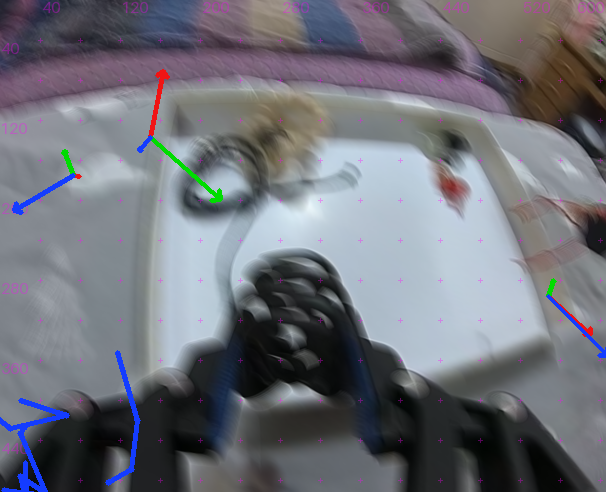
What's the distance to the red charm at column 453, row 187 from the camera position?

~29.5 cm

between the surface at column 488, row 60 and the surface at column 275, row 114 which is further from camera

the surface at column 488, row 60

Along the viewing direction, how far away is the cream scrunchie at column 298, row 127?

~25.8 cm

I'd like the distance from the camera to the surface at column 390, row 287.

~23.9 cm

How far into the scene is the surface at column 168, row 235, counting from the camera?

~22.3 cm

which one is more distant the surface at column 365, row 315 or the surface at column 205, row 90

the surface at column 205, row 90

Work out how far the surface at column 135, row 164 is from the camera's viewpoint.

~24.5 cm

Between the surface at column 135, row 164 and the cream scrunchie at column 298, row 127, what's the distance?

~13.7 cm

